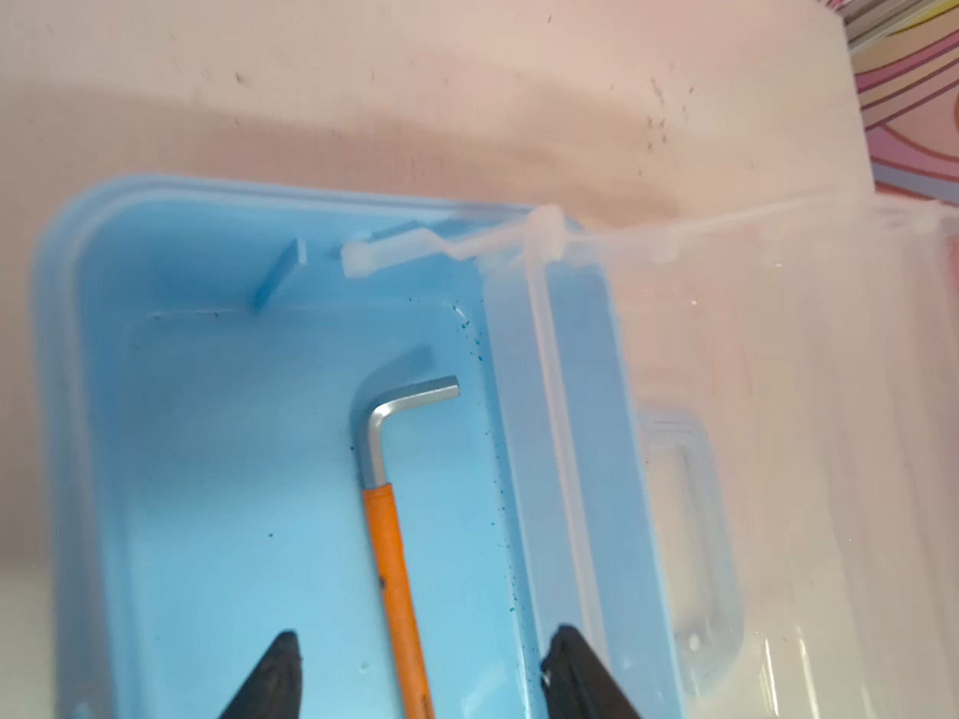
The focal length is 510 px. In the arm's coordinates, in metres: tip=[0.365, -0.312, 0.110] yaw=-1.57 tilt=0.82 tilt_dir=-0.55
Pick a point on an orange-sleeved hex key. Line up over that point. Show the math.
Orange-sleeved hex key: pixel (387, 524)
Going straight down, the gripper lands at: (279, 585)
Gap right in the image ≈ 0.038 m
Gap up in the image ≈ 0.018 m
Image right, in the arm's axes = (cos(yaw), sin(yaw)) = (cos(-1.57), sin(-1.57)) = (0.001, -1.000)
Image up, in the arm's axes = (-sin(yaw), cos(yaw)) = (1.000, 0.001)
Move = gap right * image right + gap up * image up = 0.038 * (0.001, -1.000) + 0.018 * (1.000, 0.001) = (0.018, -0.038) m
Goal = tip + move = (0.365, -0.312) + (0.018, -0.038) = (0.383, -0.350) m
Length of the move = sqrt(0.018^2 + (-0.038)^2) = 0.042 m
Lined up to begin with (within 0.02 m)? 0.042 >= 0.02, so no
